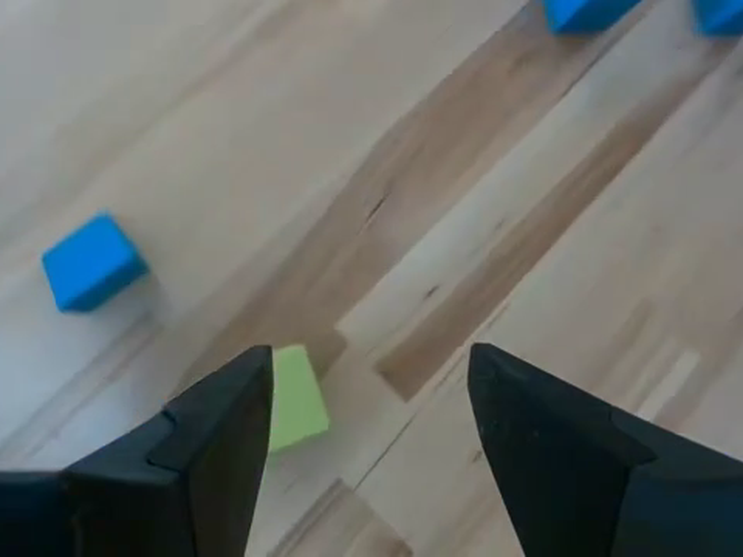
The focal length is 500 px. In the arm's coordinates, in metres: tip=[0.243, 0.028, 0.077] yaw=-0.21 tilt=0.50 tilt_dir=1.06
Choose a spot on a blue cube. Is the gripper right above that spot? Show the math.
Blue cube: at (93, 262)
Where the gripper would land: (320, 359)
Gap right in the image ≈ -0.083 m
Gap up in the image ≈ 0.034 m
Image right, in the arm's axes = (cos(yaw), sin(yaw)) = (cos(-0.21), sin(-0.21)) = (0.978, -0.208)
Image up, in the arm's axes = (-sin(yaw), cos(yaw)) = (0.208, 0.978)
Move = gap right × image right + gap up × image up = -0.083 × (0.978, -0.208) + 0.034 × (0.208, 0.978) = (-0.074, 0.051) m
New position = tip + move = (0.243, 0.028) + (-0.074, 0.051) = (0.169, 0.079) m
Length of the move = √((-0.074)² + 0.051²) = 0.090 m
Lined up (within 0.02 m)? 0.090 ≥ 0.02, so no
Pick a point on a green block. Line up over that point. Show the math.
Green block: at (294, 401)
Where the gripper would land: (320, 359)
Gap right in the image ≈ -0.012 m
Gap up in the image ≈ -0.015 m
Image right, in the arm's axes = (cos(yaw), sin(yaw)) = (cos(-0.21), sin(-0.21)) = (0.978, -0.208)
Image up, in the arm's axes = (-sin(yaw), cos(yaw)) = (0.208, 0.978)
Move = gap right × image right + gap up × image up = -0.012 × (0.978, -0.208) + (-0.015) × (0.208, 0.978) = (-0.015, -0.012) m
New position = tip + move = (0.243, 0.028) + (-0.015, -0.012) = (0.228, 0.016) m
Length of the move = √((-0.015)² + (-0.012)²) = 0.019 m
Lined up to begin with (within 0.02 m)? 0.019 < 0.02, so yes
